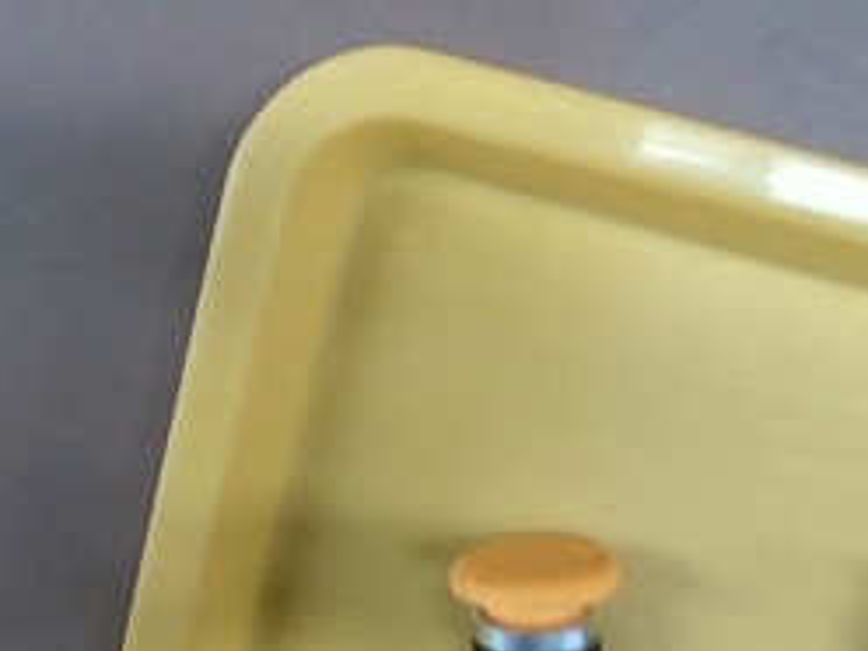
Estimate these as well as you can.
what move in the camera's directions, left/right, up/down and forward/back, gets the yellow tray at (509, 302) to where the yellow-orange cap at (540, 582) is?
5 millimetres right, 64 millimetres down, 19 millimetres back
Is the yellow-orange cap at (540, 582) less broad than 90 millimetres? (yes/no)
Yes
